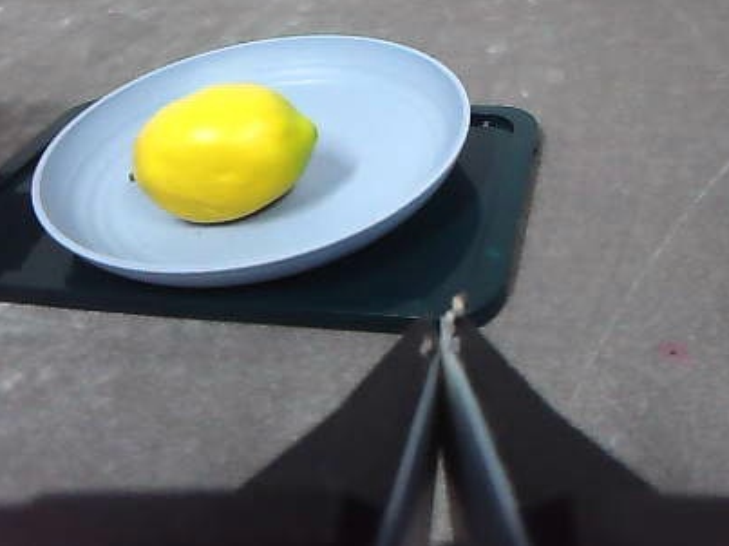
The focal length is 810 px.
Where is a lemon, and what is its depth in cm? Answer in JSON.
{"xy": [219, 152], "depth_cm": 33.5}
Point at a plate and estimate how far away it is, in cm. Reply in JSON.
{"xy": [388, 109], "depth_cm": 42.0}
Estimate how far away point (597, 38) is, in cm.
51.0
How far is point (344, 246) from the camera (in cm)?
31.8
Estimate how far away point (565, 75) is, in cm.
47.3
